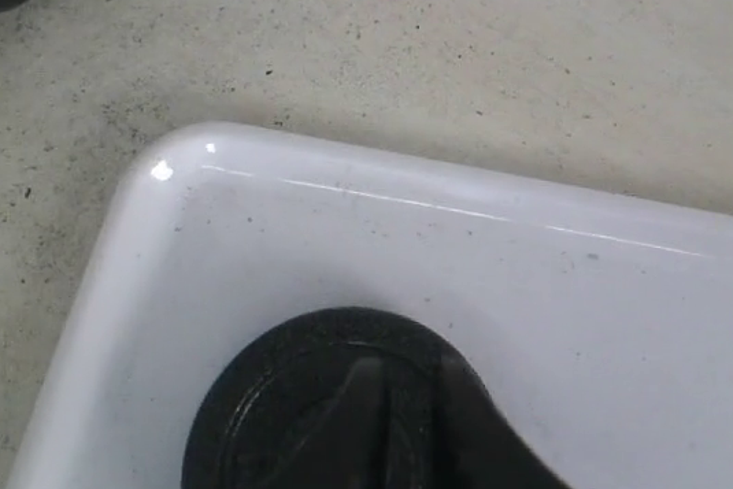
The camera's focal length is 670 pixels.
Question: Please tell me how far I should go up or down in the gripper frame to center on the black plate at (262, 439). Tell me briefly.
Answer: Around 5.3 centimeters down, I think.

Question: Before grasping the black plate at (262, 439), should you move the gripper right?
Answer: No.

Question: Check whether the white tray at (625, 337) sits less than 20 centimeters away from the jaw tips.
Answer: Yes.

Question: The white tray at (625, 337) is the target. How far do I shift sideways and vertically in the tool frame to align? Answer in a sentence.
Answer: Move 6.8 centimeters right and 3.7 centimeters down.

